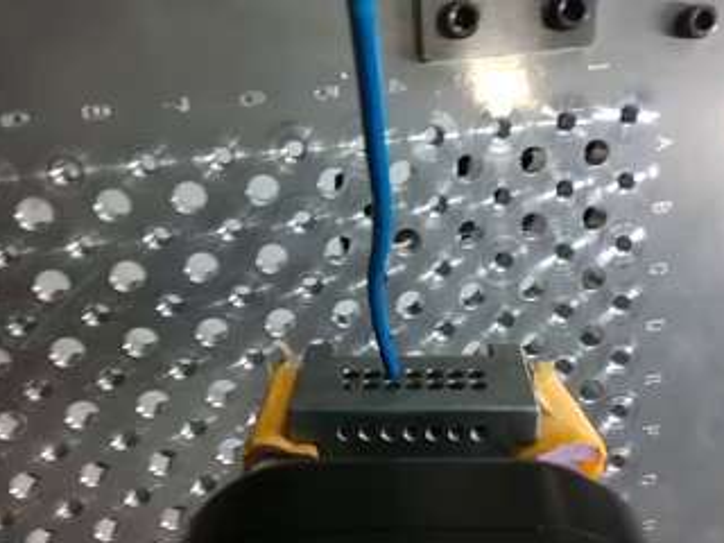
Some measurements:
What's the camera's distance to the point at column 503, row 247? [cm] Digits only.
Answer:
21.0
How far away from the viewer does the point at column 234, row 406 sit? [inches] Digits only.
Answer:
8.3
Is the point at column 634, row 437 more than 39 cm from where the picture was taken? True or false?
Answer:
False.
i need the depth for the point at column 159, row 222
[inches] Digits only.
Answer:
7.6
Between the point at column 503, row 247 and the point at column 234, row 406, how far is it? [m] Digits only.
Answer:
0.097
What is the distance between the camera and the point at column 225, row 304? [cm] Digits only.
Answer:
20.3
